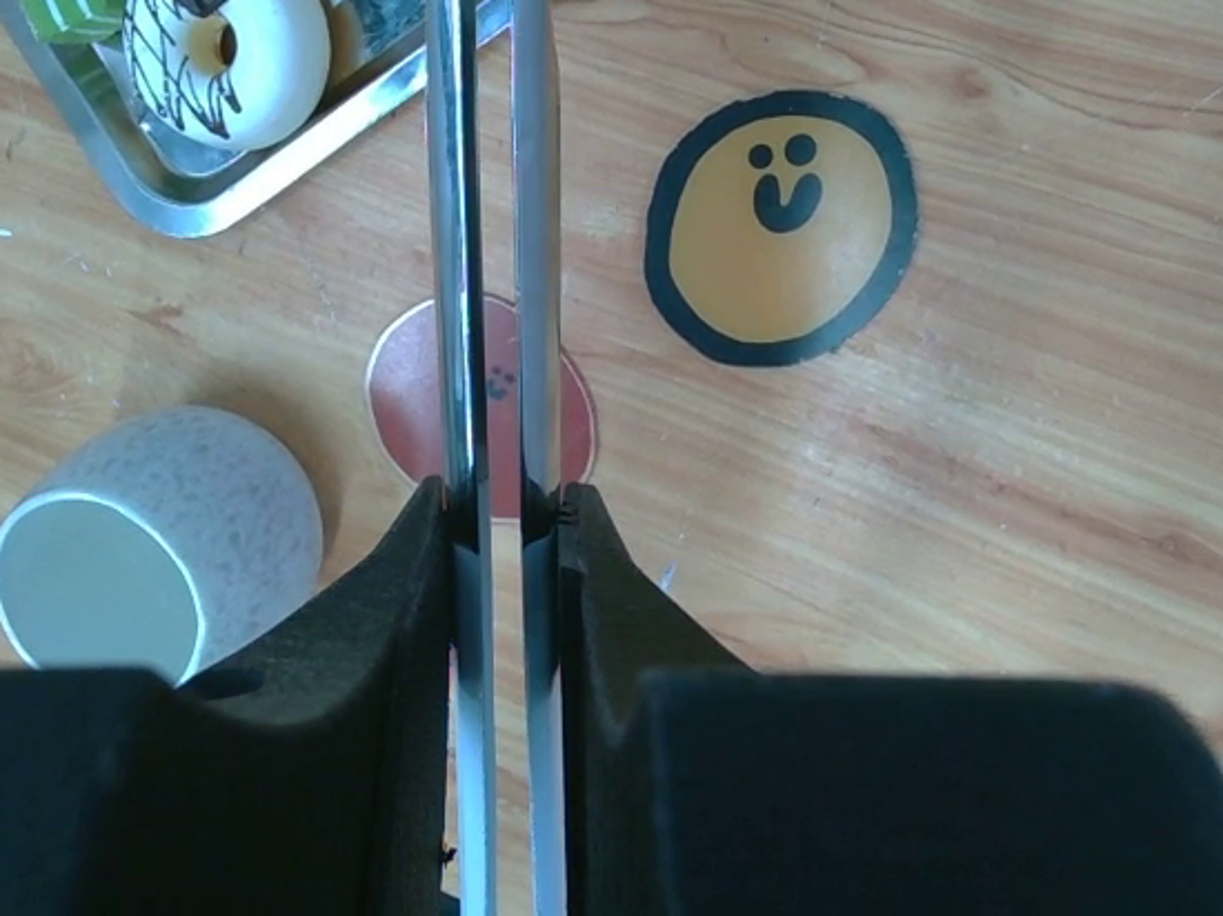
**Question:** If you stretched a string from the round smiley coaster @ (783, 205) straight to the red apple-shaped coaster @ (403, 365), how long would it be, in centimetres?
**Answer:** ~14.5 cm

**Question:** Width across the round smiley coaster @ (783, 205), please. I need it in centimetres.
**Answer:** 8.4 cm or so.

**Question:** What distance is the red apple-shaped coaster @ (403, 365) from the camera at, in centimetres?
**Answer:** 34.9 cm.

